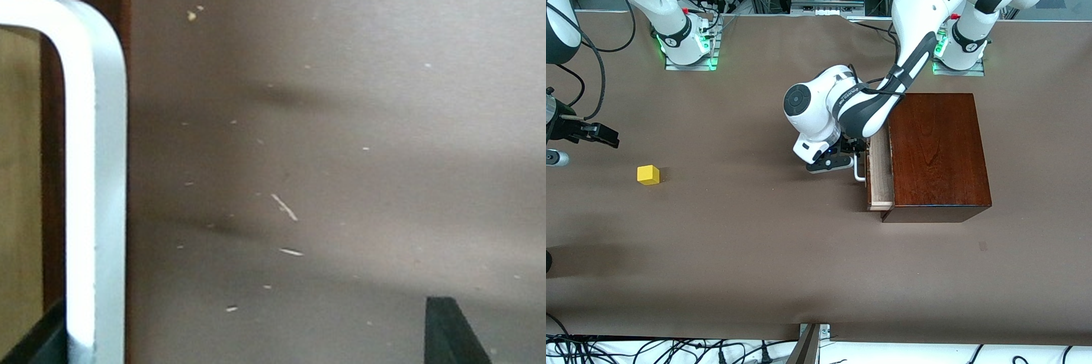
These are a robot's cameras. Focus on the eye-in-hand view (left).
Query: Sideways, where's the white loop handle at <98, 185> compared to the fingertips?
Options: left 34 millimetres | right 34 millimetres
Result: left 34 millimetres
